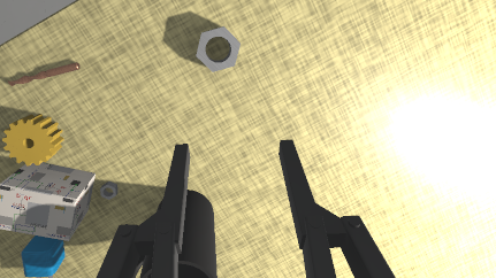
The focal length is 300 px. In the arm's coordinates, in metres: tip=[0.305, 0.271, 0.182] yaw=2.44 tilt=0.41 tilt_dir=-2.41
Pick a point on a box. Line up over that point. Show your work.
Box: at (44, 200)
Spot straight below the gripper: (219, 88)
Offset right in the image ≈ -0.167 m
Offset up in the image ≈ -0.086 m
Image right, in the arm's axes = (cos(yaw), sin(yaw)) = (cos(2.44), sin(2.44)) = (-0.764, 0.645)
Image up, in the arm's axes = (-sin(yaw), cos(yaw)) = (-0.645, -0.764)
Move = offset right * image right + offset up * image up = -0.167 * (-0.764, 0.645) + (-0.086) * (-0.645, -0.764) = (0.183, -0.042) m
Target = tip + move = (0.305, 0.271) + (0.183, -0.042) = (0.488, 0.229) m
Distance to move = sqrt(0.183^2 + (-0.042)^2) = 0.188 m
Lined up already (within 0.02 m)? 0.188 >= 0.02, so no
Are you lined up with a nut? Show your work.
Nut: at (228, 60)
Spot straight below the gripper: (219, 88)
Offset right in the image ≈ 0.009 m
Offset up in the image ≈ 0.031 m
Image right, in the arm's axes = (cos(yaw), sin(yaw)) = (cos(2.44), sin(2.44)) = (-0.764, 0.645)
Image up, in the arm's axes = (-sin(yaw), cos(yaw)) = (-0.645, -0.764)
Move = offset right * image right + offset up * image up = 0.009 * (-0.764, 0.645) + 0.031 * (-0.645, -0.764) = (-0.027, -0.018) m
Target = tip + move = (0.305, 0.271) + (-0.027, -0.018) = (0.278, 0.253) m
Distance to move = sqrt((-0.027)^2 + (-0.018)^2) = 0.032 m
Lined up (within 0.02 m)? 0.032 >= 0.02, so no
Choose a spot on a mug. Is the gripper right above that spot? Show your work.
Mug: at (195, 254)
Spot straight below the gripper: (219, 88)
Offset right in the image ≈ -0.029 m
Offset up in the image ≈ -0.119 m
Image right, in the arm's axes = (cos(yaw), sin(yaw)) = (cos(2.44), sin(2.44)) = (-0.764, 0.645)
Image up, in the arm's axes = (-sin(yaw), cos(yaw)) = (-0.645, -0.764)
Move = offset right * image right + offset up * image up = -0.029 * (-0.764, 0.645) + (-0.119) * (-0.645, -0.764) = (0.099, 0.072) m
Target = tip + move = (0.305, 0.271) + (0.099, 0.072) = (0.404, 0.343) m
Distance to move = sqrt(0.099^2 + 0.072^2) = 0.122 m
Lined up (within 0.02 m)? 0.122 >= 0.02, so no
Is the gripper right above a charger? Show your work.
Charger: at (43, 257)
Spot straight below the gripper: (219, 88)
Offset right in the image ≈ -0.192 m
Offset up in the image ≈ -0.163 m
Image right, in the arm's axes = (cos(yaw), sin(yaw)) = (cos(2.44), sin(2.44)) = (-0.764, 0.645)
Image up, in the arm's axes = (-sin(yaw), cos(yaw)) = (-0.645, -0.764)
Move = offset right * image right + offset up * image up = -0.192 * (-0.764, 0.645) + (-0.163) * (-0.645, -0.764) = (0.252, 0.001) m
Target = tip + move = (0.305, 0.271) + (0.252, 0.001) = (0.557, 0.272) m
Distance to move = sqrt(0.252^2 + 0.001^2) = 0.252 m
Lined up (within 0.02 m)? 0.252 >= 0.02, so no
